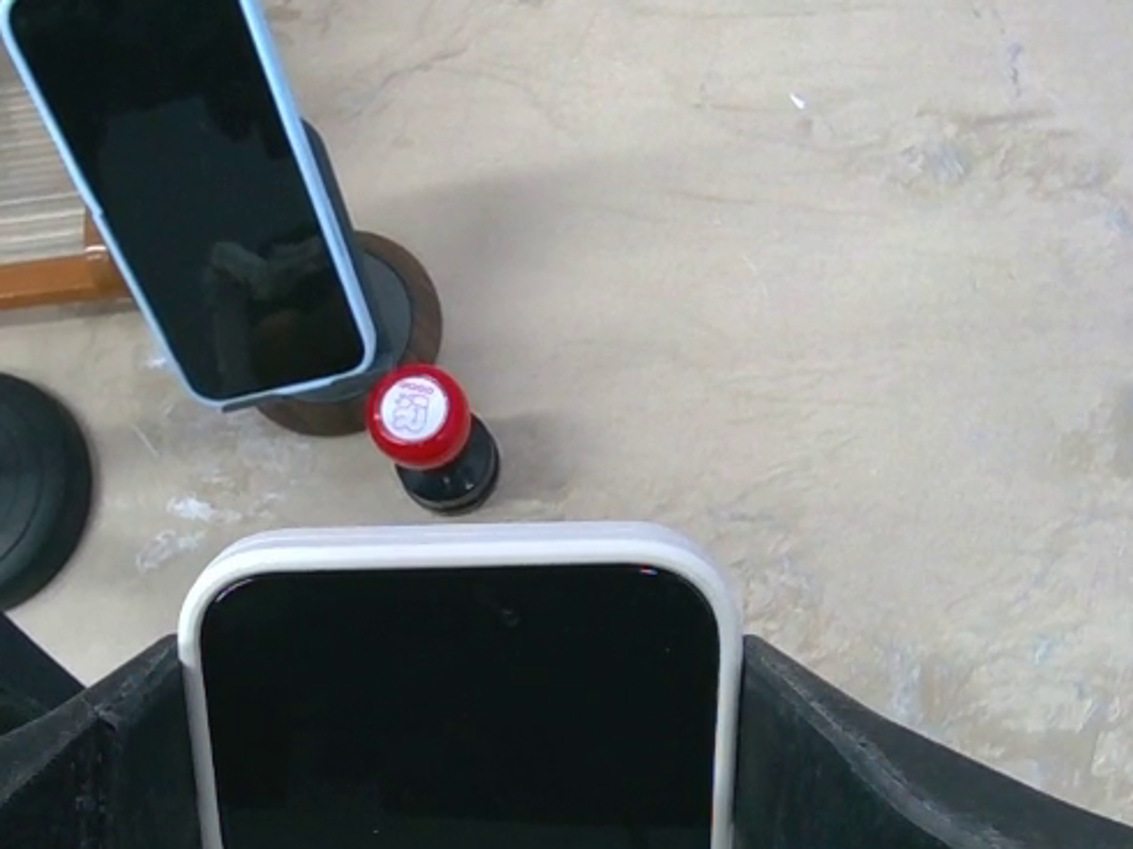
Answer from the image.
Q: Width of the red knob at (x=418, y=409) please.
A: Approximately 0.036 metres
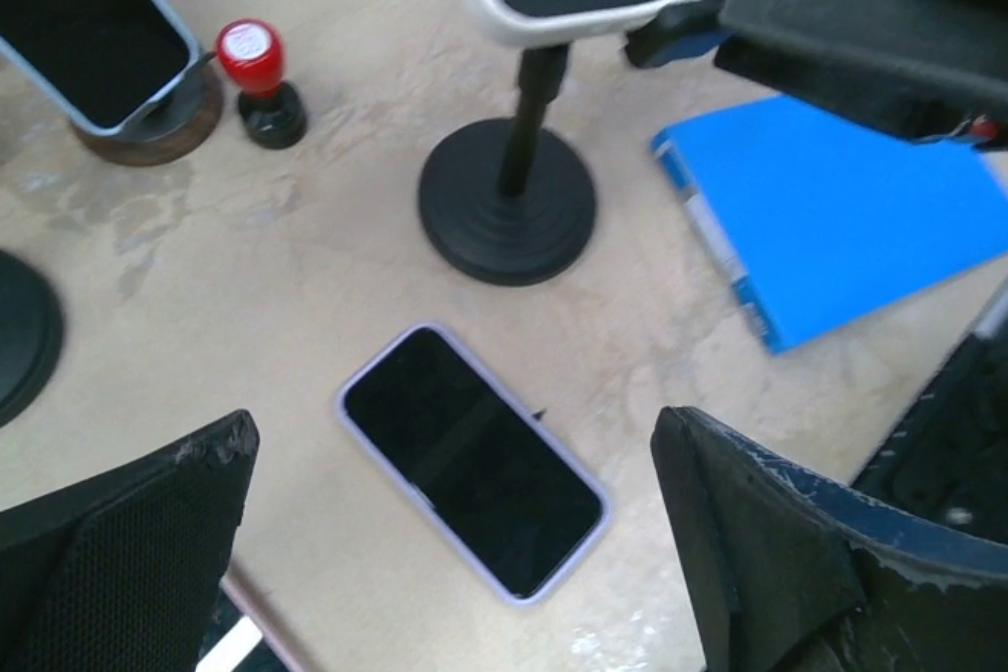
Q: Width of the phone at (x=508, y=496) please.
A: Approximately 0.076 metres
